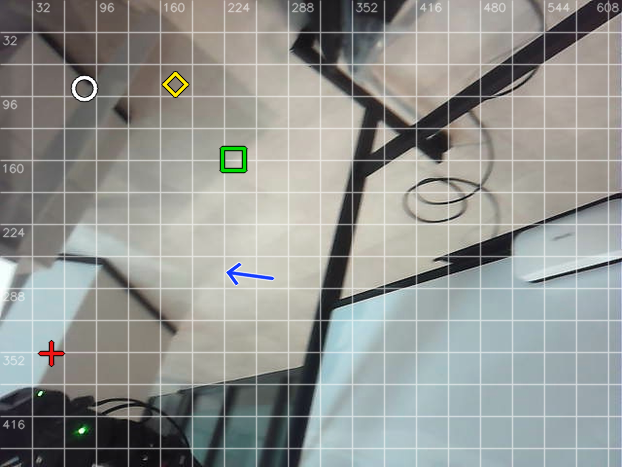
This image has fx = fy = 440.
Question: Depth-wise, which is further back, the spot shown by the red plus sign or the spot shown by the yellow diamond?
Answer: The spot shown by the red plus sign lies farther out.

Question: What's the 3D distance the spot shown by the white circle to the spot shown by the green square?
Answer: It's about 0.53 meters.

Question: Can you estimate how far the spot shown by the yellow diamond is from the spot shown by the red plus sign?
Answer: My estimate is 1.81 meters.

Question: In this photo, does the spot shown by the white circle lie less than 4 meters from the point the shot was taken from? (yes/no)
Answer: Yes

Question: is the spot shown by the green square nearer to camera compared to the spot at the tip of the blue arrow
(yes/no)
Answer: Yes

